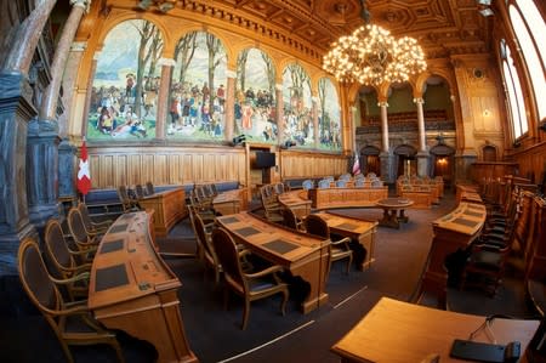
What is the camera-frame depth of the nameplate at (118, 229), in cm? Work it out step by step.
Edges: (109, 230), (127, 227)
Actual span across the line of sight ≈ 25.6 cm
Span in the image = √((127 − 109)² + (230 − 227)²) = 18 px
Focal length ≈ 270 px
Depth = focal length × actual span ÷ span in the image = 270 × 25.6 ÷ 18 = 384.0 cm
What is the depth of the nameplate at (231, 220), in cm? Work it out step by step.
Edges: (221, 221), (237, 219)
Actual span across the line of sight ≈ 26.5 cm
Span in the image = √((237 − 221)² + (221 − 219)²) = 16 px
Depth = focal length × actual span ÷ span in the image = 270 × 26.5 ÷ 16 = 447.2 cm
